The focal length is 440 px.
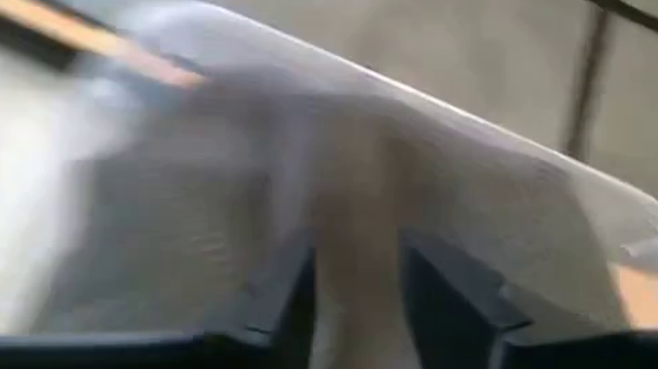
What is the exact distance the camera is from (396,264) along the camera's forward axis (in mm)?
314

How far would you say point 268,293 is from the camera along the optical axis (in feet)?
0.23

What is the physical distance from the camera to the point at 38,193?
30.2cm

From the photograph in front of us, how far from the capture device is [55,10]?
335 millimetres

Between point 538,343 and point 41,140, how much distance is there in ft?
1.14

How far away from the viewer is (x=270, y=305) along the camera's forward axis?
0.07 metres

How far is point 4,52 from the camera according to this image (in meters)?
0.32

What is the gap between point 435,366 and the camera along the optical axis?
0.277 ft

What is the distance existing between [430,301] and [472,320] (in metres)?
0.02

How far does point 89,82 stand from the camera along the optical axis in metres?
0.33

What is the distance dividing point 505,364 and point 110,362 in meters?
0.05

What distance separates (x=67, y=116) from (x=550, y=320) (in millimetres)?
346

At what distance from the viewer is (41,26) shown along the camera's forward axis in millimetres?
318

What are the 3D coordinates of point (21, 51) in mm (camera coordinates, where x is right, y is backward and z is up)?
(-233, -325, 101)

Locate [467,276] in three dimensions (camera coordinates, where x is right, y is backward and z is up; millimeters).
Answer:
(24, -77, -16)

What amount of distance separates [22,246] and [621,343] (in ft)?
1.12

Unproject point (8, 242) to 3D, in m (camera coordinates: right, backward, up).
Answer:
(-0.213, -0.291, -0.039)
